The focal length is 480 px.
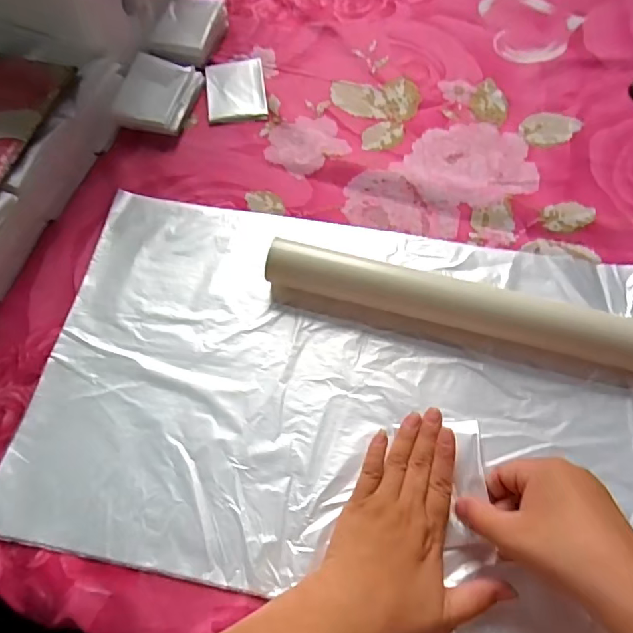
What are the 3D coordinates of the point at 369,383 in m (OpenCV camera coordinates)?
(0.042, 0.053, 0.386)

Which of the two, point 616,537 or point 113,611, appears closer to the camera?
point 616,537

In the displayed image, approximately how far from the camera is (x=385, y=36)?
1.848 ft

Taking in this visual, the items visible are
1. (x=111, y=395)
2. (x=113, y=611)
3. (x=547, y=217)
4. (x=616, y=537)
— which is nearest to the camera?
(x=616, y=537)

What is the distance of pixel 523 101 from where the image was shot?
1.686 feet

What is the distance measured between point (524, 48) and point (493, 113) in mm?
105

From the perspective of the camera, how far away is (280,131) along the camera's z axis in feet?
1.657

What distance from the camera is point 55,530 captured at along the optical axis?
1.127 feet

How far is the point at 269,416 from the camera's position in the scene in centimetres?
37.8

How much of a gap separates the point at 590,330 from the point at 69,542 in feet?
1.389

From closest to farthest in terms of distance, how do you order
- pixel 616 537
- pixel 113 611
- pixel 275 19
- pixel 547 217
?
pixel 616 537, pixel 113 611, pixel 547 217, pixel 275 19

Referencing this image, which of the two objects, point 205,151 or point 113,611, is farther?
point 205,151

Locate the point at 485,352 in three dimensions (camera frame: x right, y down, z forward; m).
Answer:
(0.139, 0.029, 0.396)

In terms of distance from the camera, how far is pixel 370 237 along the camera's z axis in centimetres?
44.6

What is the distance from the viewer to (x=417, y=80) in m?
0.534

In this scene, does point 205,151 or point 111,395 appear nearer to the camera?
point 111,395

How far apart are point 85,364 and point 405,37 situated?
0.496 meters

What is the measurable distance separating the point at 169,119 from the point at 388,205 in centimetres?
24.1

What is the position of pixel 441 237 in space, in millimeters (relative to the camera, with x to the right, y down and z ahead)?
(116, -74, 448)

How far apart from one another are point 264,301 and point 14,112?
0.949ft

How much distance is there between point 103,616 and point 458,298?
0.351m

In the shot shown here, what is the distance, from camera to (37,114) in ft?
1.456

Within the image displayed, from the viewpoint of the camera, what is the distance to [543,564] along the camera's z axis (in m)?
0.272
